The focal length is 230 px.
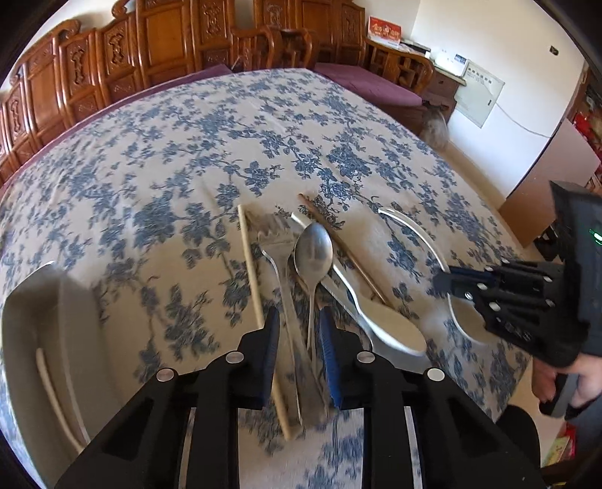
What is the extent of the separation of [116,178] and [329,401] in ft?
1.106

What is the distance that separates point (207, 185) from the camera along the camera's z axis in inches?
8.67

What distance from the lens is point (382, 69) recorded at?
37.47 inches

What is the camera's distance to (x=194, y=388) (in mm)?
65

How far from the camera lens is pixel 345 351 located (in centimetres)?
8.5

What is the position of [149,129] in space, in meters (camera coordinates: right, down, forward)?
(-0.253, -0.212, 0.282)

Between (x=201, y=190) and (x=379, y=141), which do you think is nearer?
(x=201, y=190)

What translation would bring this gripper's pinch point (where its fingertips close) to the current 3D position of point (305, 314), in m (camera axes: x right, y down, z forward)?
(0.004, 0.008, 0.034)

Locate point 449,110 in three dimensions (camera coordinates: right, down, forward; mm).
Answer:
(1051, -1028, 1143)

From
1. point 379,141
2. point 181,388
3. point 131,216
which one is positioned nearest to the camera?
point 181,388

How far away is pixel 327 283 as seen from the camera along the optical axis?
0.578ft

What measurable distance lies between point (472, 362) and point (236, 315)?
0.210 m

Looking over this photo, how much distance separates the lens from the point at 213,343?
14.5cm

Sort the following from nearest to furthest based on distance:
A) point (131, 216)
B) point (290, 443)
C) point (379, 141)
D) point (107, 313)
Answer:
point (290, 443) → point (107, 313) → point (131, 216) → point (379, 141)

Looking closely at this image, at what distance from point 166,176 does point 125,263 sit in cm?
11.4

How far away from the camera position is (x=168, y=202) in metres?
0.204

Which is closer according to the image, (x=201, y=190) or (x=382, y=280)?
(x=382, y=280)

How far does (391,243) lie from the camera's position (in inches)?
8.10

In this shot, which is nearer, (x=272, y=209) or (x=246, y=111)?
(x=272, y=209)

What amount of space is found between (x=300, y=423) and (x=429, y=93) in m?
1.549

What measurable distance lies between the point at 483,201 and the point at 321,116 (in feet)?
0.983

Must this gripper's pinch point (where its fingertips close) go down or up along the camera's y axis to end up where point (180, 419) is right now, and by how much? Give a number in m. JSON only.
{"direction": "down", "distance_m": 0.020}

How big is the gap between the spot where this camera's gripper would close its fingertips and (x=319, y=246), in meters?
0.062

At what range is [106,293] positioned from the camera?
5.83 inches

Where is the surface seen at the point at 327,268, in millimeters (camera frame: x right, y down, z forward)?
(20, 9, 175)

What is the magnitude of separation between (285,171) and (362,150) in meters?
0.121

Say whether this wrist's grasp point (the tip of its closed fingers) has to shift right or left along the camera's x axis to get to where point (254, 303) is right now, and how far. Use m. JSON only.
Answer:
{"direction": "left", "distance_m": 0.033}
